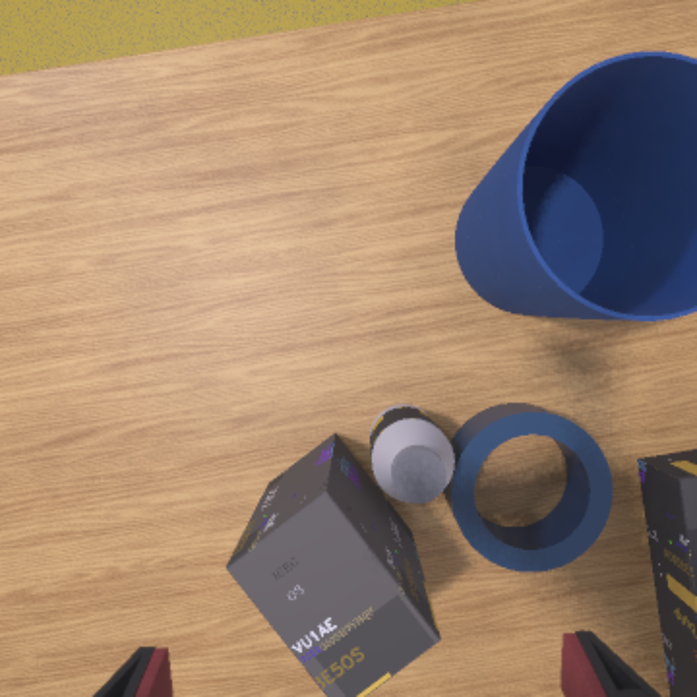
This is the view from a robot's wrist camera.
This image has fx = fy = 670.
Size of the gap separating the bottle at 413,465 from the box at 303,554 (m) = 0.011
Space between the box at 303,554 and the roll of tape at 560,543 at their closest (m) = 0.032
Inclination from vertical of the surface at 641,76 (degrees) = 0
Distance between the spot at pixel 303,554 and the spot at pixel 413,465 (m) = 0.081
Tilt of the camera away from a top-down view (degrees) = 3
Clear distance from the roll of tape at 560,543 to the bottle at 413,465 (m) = 0.007
